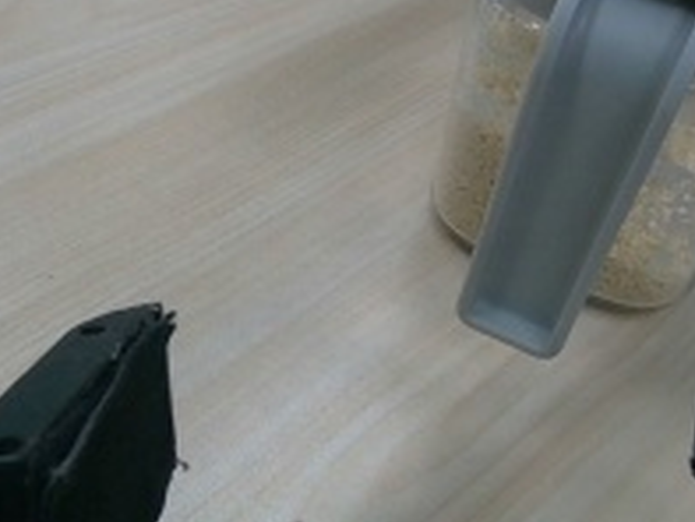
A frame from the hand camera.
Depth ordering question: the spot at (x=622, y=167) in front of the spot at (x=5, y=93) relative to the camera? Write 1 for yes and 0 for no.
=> 1
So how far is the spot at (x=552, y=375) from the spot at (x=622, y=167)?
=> 6.6 cm
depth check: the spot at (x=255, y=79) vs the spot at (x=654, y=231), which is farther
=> the spot at (x=255, y=79)
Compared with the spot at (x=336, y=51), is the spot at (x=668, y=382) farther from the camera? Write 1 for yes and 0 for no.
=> 0
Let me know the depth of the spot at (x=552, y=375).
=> 17.4 cm
